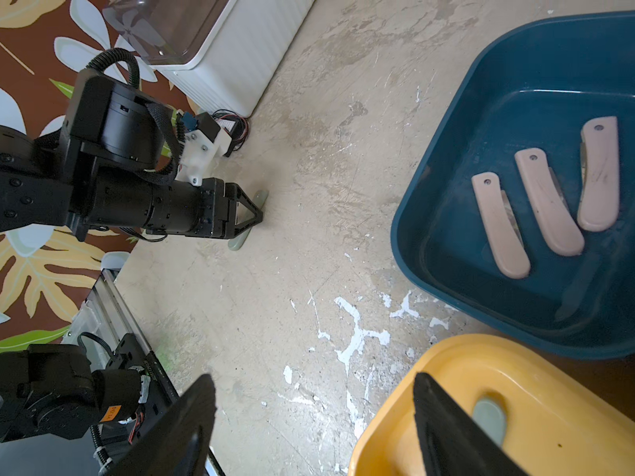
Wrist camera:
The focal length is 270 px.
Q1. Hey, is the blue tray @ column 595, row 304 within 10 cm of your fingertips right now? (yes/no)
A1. no

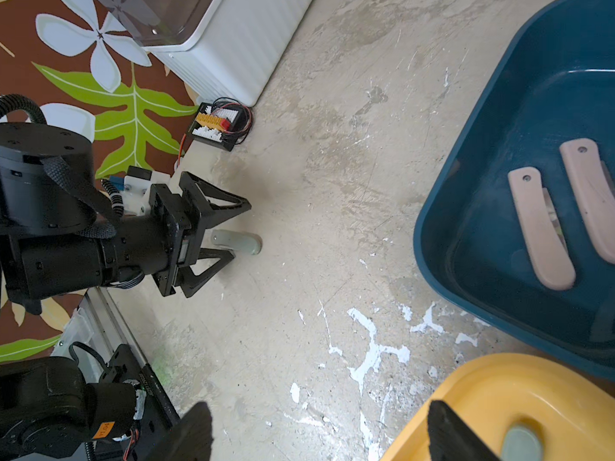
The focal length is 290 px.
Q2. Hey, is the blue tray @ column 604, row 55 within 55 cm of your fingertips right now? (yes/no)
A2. yes

